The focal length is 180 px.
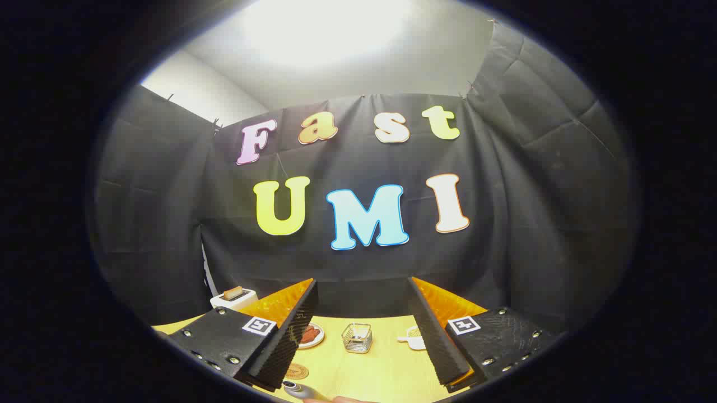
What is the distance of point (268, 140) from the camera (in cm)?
88.9

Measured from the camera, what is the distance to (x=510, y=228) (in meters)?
0.64

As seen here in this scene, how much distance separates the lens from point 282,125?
35.45 inches

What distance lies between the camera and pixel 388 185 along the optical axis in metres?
0.80

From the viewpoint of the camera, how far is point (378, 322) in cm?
60.9

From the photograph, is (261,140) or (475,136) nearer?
(475,136)

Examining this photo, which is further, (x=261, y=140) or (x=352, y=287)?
(x=261, y=140)

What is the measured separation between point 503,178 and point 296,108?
4.077 ft

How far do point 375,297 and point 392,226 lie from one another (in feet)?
1.23

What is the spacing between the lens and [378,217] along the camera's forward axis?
777 mm

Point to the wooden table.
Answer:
[381, 364]

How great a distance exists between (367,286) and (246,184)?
2.796ft

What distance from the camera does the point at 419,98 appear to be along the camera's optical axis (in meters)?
0.90

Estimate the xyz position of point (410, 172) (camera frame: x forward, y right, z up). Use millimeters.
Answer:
(808, 214, 194)

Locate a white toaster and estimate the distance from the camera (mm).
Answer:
(235, 302), 450 mm

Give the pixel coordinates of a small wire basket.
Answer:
(357, 337)

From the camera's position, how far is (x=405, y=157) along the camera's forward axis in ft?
2.70

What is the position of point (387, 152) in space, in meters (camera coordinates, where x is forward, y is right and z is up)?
(0.832, 0.111, 0.308)

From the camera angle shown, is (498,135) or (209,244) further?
(209,244)

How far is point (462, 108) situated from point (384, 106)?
50.0cm

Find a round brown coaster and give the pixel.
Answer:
(297, 371)
